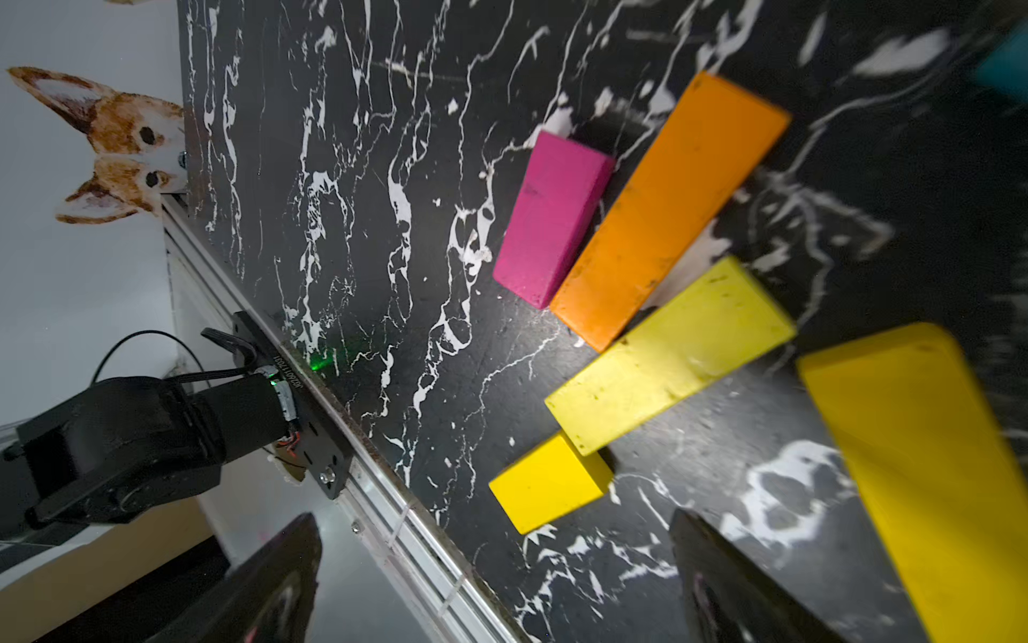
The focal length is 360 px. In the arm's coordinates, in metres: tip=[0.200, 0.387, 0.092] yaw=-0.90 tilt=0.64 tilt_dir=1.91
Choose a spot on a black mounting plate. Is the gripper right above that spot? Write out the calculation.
Black mounting plate: at (322, 446)
Spot straight below the gripper: (597, 419)
Error right in the image ≈ -0.240 m
Error up in the image ≈ -0.103 m
Image right, in the arm's axes = (cos(yaw), sin(yaw)) = (cos(-0.90), sin(-0.90)) = (0.622, -0.783)
Image up, in the arm's axes = (-sin(yaw), cos(yaw)) = (0.783, 0.622)
Move = error right × image right + error up × image up = -0.240 × (0.622, -0.783) + (-0.103) × (0.783, 0.622) = (-0.230, 0.124) m
Target = tip + move = (0.200, 0.387) + (-0.230, 0.124) = (-0.030, 0.511) m
Length of the move = √((-0.230)² + 0.124²) = 0.261 m
Lined up (within 0.02 m)? 0.261 ≥ 0.02, so no
